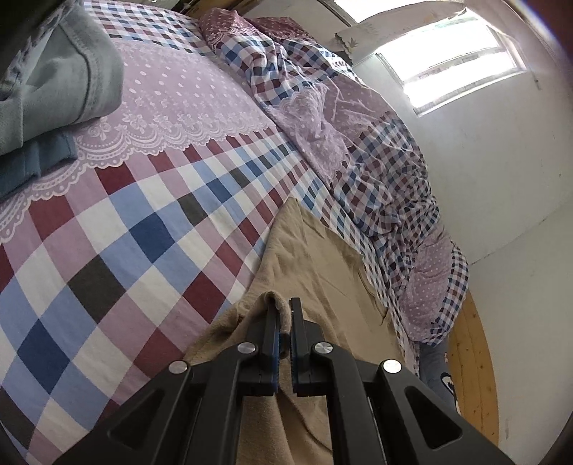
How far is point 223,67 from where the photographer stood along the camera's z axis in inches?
13.96

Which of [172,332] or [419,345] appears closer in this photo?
[172,332]

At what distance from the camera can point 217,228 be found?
0.578 feet

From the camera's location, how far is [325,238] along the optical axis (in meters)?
0.360

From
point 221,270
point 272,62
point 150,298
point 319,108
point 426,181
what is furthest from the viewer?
point 426,181

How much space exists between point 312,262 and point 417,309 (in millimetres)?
720

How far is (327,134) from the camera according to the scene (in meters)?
0.511

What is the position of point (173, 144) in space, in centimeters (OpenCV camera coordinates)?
(-9.7, -9.5, 16.7)

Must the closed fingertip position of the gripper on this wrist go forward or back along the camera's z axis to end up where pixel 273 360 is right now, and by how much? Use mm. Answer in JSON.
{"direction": "back", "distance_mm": 58}

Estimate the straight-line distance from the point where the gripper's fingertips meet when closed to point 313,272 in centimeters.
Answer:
14.3

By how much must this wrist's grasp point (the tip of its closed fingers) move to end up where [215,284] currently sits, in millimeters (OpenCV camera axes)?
(-43, -11, 12)

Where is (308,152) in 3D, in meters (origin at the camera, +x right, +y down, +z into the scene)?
(0.062, -0.216, 0.464)

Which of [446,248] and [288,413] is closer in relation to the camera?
[288,413]

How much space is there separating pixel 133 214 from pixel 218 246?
0.071 m

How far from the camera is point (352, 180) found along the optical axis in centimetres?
55.5

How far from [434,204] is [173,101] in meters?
1.074

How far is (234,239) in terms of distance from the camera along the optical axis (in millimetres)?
189

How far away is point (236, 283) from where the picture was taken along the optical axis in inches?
6.30

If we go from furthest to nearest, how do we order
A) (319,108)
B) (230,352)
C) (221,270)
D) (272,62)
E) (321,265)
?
(319,108) > (272,62) > (321,265) > (221,270) > (230,352)

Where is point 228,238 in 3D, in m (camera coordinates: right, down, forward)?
(-0.044, -0.009, 0.184)

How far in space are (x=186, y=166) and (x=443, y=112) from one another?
1358 millimetres

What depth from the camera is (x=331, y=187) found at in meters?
0.511

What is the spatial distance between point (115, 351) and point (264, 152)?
1.086 feet

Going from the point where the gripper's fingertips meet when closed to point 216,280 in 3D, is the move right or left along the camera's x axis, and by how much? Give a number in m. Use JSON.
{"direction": "left", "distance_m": 0.043}

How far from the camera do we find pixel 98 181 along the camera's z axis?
0.304 feet

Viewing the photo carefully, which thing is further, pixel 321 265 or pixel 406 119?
pixel 406 119

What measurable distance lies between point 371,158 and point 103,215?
0.691 meters
